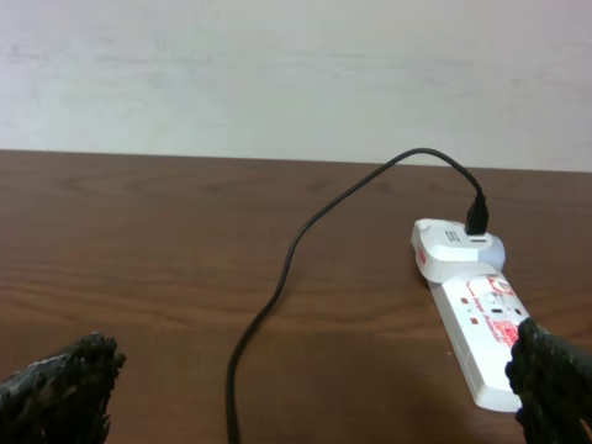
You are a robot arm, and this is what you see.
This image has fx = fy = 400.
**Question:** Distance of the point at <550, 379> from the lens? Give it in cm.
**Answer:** It's roughly 7.8 cm from the lens.

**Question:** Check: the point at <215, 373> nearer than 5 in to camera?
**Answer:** No.

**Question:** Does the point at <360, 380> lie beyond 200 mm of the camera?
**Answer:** Yes.

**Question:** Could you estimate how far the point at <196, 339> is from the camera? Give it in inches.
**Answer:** The depth is 12.3 in.

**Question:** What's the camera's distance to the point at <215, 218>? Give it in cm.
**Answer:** The depth is 46.6 cm.

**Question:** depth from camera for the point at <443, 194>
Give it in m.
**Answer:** Maybe 0.534 m.

